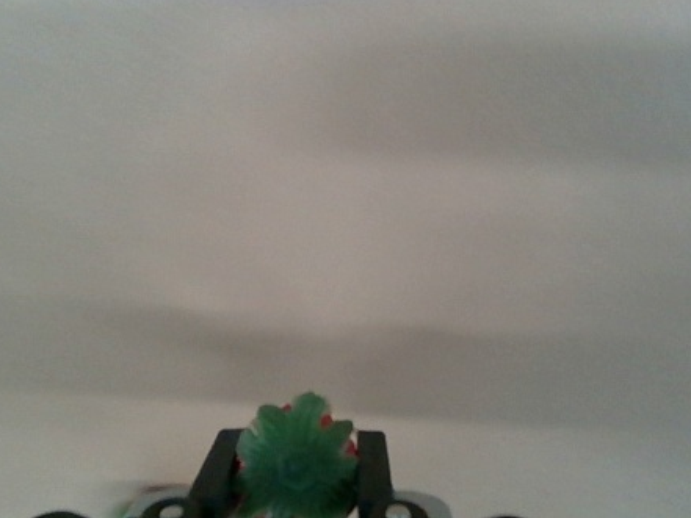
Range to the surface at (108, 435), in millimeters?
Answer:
213
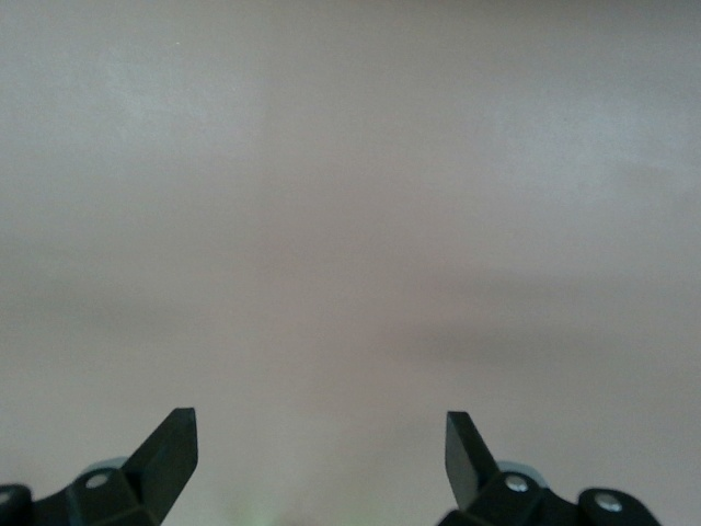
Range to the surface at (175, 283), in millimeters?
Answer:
580
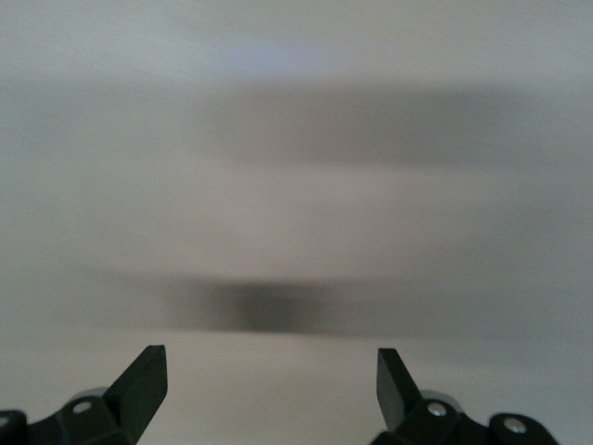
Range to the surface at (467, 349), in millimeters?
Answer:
195
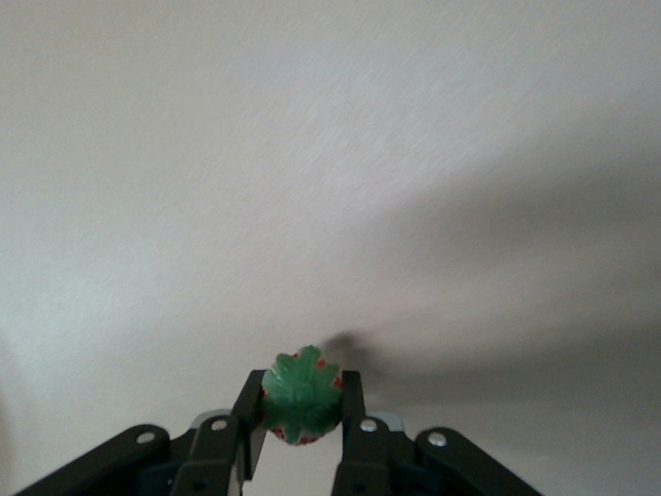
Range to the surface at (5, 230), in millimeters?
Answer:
232
